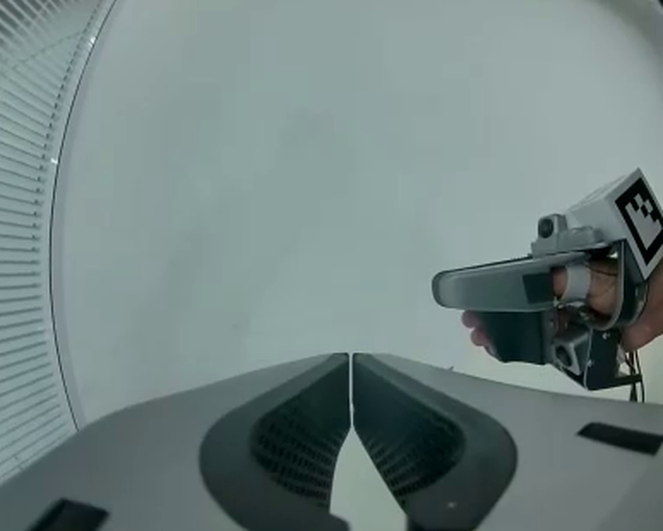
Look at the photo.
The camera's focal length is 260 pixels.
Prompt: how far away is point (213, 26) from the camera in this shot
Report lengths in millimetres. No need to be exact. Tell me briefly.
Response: Roughly 661 millimeters.

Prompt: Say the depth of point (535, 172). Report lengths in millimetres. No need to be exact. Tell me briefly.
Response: Maybe 698 millimeters.

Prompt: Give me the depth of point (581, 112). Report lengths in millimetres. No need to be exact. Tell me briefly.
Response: Roughly 676 millimeters from the viewpoint.

